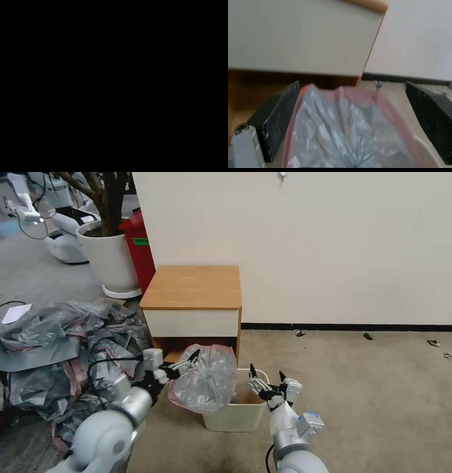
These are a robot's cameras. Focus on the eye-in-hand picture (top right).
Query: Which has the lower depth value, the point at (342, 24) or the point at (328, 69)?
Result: point at (342, 24)
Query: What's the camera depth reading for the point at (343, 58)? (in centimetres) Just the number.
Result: 34
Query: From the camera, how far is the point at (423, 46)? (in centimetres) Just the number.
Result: 93
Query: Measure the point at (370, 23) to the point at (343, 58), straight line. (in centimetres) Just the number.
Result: 9
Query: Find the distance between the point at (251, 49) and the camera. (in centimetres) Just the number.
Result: 25
